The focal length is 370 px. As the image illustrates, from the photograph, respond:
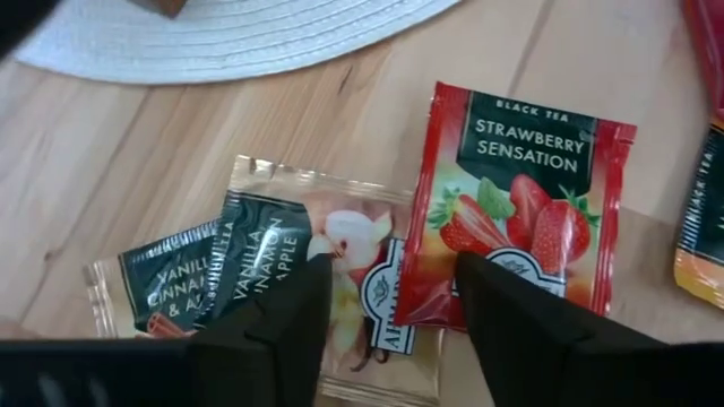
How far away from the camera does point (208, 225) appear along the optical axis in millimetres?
123

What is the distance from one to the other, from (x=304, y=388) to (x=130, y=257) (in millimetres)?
87

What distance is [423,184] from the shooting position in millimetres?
114

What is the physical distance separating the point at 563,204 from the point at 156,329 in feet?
0.44

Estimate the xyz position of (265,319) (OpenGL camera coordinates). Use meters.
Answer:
(-0.018, -0.020, -0.066)

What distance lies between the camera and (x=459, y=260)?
0.340 feet

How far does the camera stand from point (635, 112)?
0.412 feet

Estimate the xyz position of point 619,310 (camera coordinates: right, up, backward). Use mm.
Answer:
(82, -33, -116)

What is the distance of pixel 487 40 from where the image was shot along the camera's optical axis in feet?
0.43

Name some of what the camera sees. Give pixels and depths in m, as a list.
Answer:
- red strawberry sachet (520, 215): 0.111 m
- pale vanilla-apple sachet (341, 242): 0.116 m

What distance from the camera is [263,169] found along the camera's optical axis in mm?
125

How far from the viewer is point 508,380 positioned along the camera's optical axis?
0.08 meters

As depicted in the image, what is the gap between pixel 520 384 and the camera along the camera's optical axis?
0.07m

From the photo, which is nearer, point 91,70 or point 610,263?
point 610,263

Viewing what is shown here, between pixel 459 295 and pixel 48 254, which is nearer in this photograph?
pixel 459 295

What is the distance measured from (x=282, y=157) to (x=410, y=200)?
4.8 cm

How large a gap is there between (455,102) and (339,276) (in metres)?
0.07

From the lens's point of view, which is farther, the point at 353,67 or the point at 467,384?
the point at 353,67
